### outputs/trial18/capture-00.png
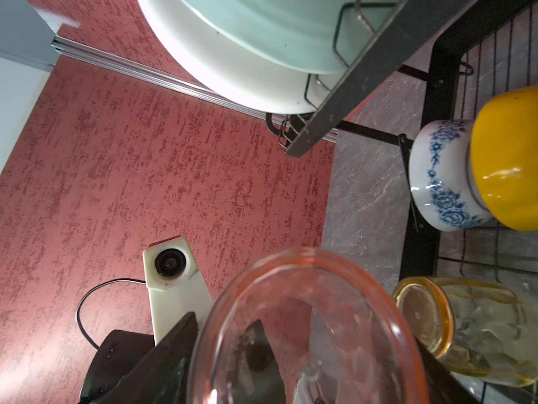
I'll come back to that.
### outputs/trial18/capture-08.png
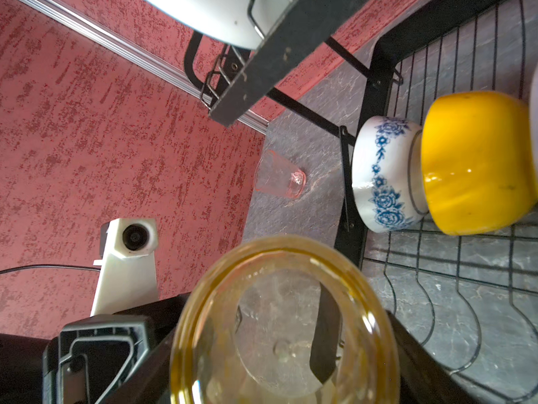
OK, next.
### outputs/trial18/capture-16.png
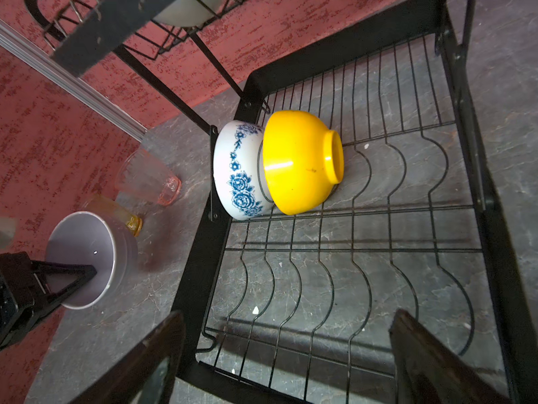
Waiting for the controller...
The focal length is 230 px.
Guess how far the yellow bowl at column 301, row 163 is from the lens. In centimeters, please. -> 20.8
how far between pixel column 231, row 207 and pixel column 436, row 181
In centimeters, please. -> 22.0
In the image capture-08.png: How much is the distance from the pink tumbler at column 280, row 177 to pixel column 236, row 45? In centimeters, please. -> 34.0
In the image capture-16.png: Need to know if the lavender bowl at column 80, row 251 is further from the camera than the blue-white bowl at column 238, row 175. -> Yes
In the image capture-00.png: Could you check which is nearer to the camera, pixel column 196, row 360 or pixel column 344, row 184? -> pixel column 196, row 360
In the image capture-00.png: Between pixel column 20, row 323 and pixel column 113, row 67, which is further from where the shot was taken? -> pixel column 113, row 67
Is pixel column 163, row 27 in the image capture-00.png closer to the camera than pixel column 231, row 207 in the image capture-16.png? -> Yes
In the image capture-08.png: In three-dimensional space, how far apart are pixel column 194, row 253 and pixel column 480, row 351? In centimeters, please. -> 63.1
